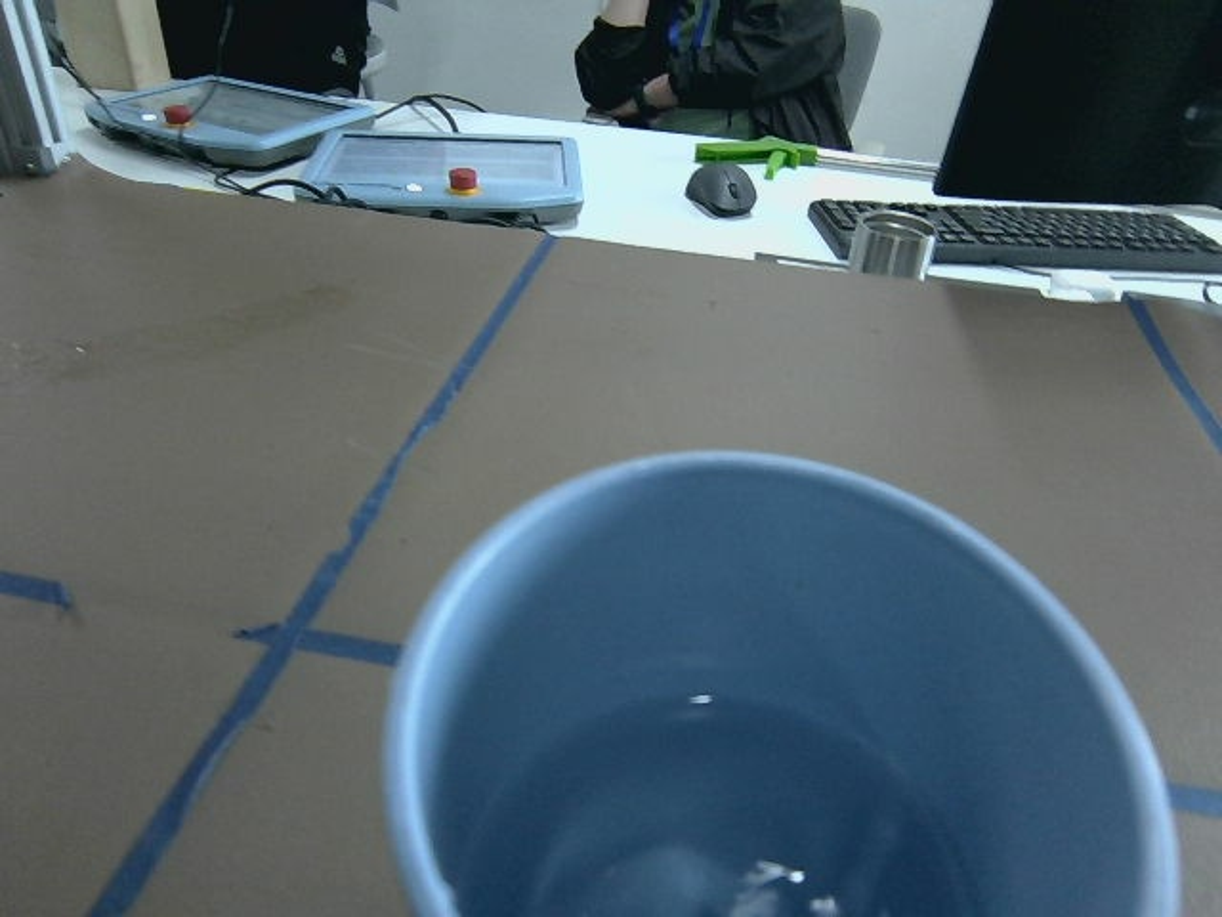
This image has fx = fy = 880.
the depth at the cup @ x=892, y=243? I'd estimate 63.1cm.
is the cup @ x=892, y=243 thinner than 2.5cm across nope
